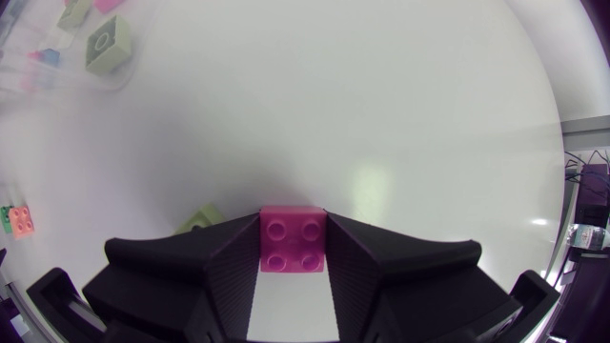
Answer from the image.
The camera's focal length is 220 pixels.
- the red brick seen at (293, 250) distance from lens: 0.095 metres.
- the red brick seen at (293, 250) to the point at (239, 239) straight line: 0.037 metres.
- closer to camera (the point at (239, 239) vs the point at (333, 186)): The point at (239, 239).
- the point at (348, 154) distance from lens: 0.123 metres.
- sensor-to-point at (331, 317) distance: 0.118 metres.
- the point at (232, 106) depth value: 0.116 metres.
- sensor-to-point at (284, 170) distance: 0.119 metres.
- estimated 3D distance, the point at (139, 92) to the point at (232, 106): 0.068 metres.
